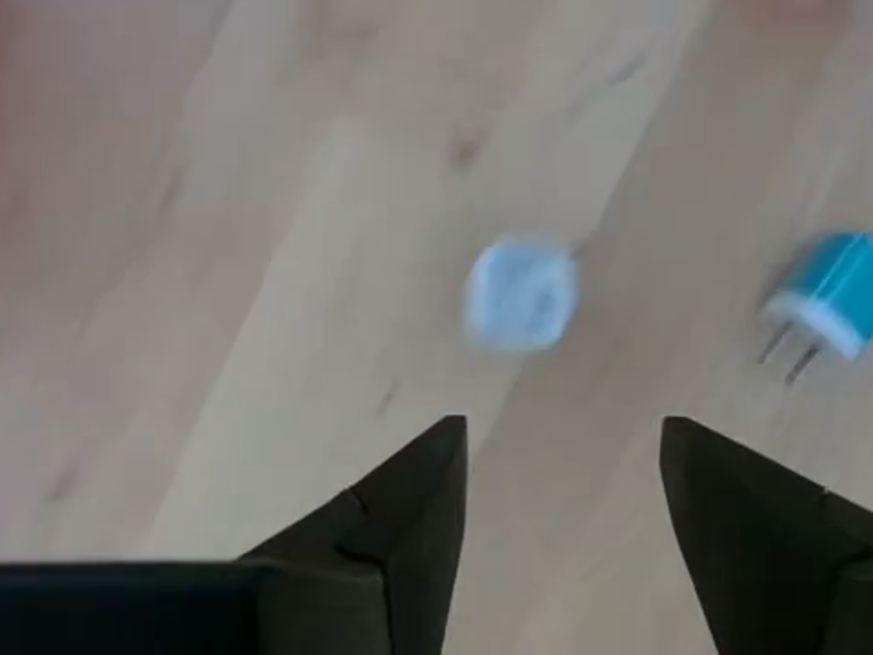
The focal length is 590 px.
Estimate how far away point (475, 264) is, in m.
0.204
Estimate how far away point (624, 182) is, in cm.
20.5
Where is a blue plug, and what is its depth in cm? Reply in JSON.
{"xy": [841, 299], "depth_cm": 18.5}
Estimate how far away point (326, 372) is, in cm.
20.5
